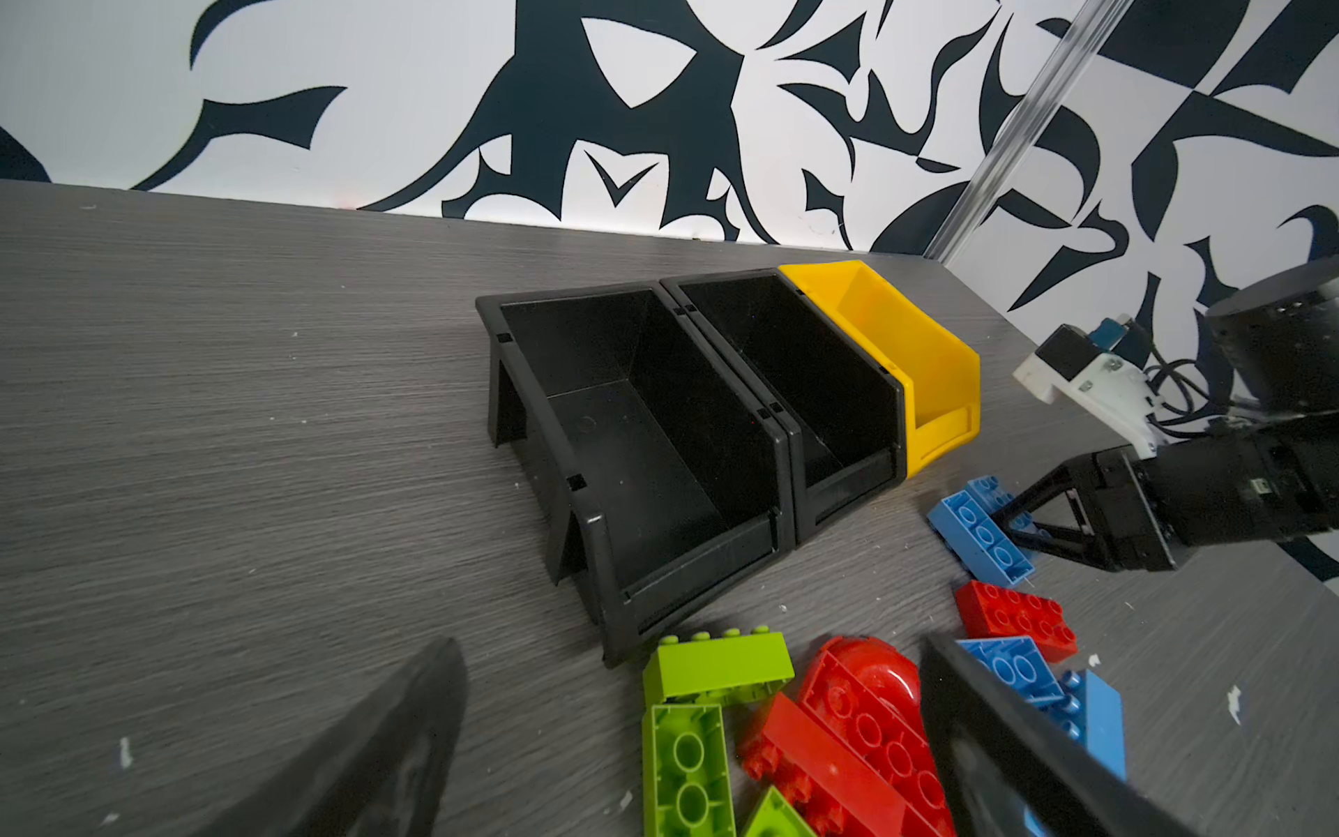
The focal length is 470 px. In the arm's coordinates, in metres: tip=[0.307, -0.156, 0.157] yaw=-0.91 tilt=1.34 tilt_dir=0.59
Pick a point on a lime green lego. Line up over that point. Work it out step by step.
Lime green lego: at (685, 762)
Going straight down, the gripper lands at: (580, 826)
Error right in the picture ≈ 0.039 m
Error up in the picture ≈ 0.018 m
Picture right, in the arm's axes = (cos(yaw), sin(yaw)) = (cos(-0.91), sin(-0.91)) = (0.614, -0.790)
Picture up, in the arm's axes = (-sin(yaw), cos(yaw)) = (0.790, 0.614)
Move = error right × picture right + error up × picture up = 0.039 × (0.614, -0.790) + 0.018 × (0.790, 0.614) = (0.038, -0.020) m
Goal = tip + move = (0.307, -0.156) + (0.038, -0.020) = (0.345, -0.176) m
Length of the move = √(0.038² + (-0.020)²) = 0.043 m
Lined up before the move (within 0.02 m)? 0.043 ≥ 0.02, so no
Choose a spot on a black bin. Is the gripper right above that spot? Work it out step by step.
Black bin: at (644, 437)
Going straight down, the gripper lands at: (580, 826)
Error right in the picture ≈ 0.013 m
Error up in the picture ≈ 0.196 m
Picture right, in the arm's axes = (cos(yaw), sin(yaw)) = (cos(-0.91), sin(-0.91)) = (0.614, -0.790)
Picture up, in the arm's axes = (-sin(yaw), cos(yaw)) = (0.790, 0.614)
Move = error right × picture right + error up × picture up = 0.013 × (0.614, -0.790) + 0.196 × (0.790, 0.614) = (0.163, 0.110) m
Goal = tip + move = (0.307, -0.156) + (0.163, 0.110) = (0.470, -0.046) m
Length of the move = √(0.163² + 0.110²) = 0.197 m
Lined up (within 0.02 m)? 0.197 ≥ 0.02, so no
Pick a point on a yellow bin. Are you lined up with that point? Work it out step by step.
Yellow bin: at (918, 350)
Going straight down, the gripper lands at: (580, 826)
Error right in the picture ≈ 0.250 m
Error up in the picture ≈ 0.311 m
Picture right, in the arm's axes = (cos(yaw), sin(yaw)) = (cos(-0.91), sin(-0.91)) = (0.614, -0.790)
Picture up, in the arm's axes = (-sin(yaw), cos(yaw)) = (0.790, 0.614)
Move = error right × picture right + error up × picture up = 0.250 × (0.614, -0.790) + 0.311 × (0.790, 0.614) = (0.399, -0.007) m
Goal = tip + move = (0.307, -0.156) + (0.399, -0.007) = (0.706, -0.163) m
Length of the move = √(0.399² + (-0.007)²) = 0.399 m
Lined up (within 0.02 m)? 0.399 ≥ 0.02, so no
